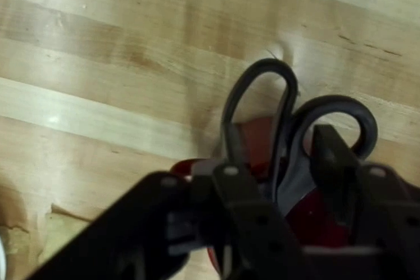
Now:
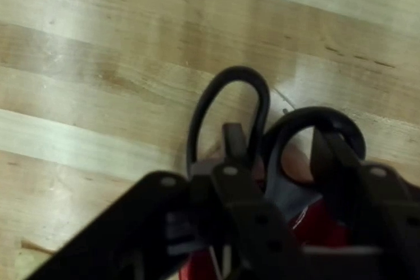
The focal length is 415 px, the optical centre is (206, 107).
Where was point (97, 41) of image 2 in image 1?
[127, 25]
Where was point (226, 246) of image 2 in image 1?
on the gripper
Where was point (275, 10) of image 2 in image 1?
[295, 0]
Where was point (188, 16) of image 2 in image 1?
[213, 4]
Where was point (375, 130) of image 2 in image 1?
[379, 113]
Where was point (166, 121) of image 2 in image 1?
[189, 101]
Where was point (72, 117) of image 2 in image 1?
[101, 95]
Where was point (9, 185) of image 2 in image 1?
[42, 156]
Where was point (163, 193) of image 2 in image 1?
on the gripper
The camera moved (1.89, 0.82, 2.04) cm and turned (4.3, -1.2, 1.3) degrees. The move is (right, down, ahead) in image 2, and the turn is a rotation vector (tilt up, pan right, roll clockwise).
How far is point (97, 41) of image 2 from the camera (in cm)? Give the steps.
Same point in image 1: (127, 25)
Lens distortion: small
Corrected for the turn = (127, 25) rotated by (-4.3, 1.2, -1.3) degrees = (135, 59)
Disparity in x = 135 - 97 = 38 px
Pixels from centre = 135 - 206 = -71 px
Depth = (focal length · move right - pixels from centre · move ahead) / disparity = (415 · 1.89 - (-71) · 2.04) / 38 = (784.35 - (-144.84)) / 38 = 929.19 / 38 = 24.5 cm
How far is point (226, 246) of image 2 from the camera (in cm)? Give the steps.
Same point in image 1: it moves with the camera, so can't triangulate
Depth ≈ 10.6 cm
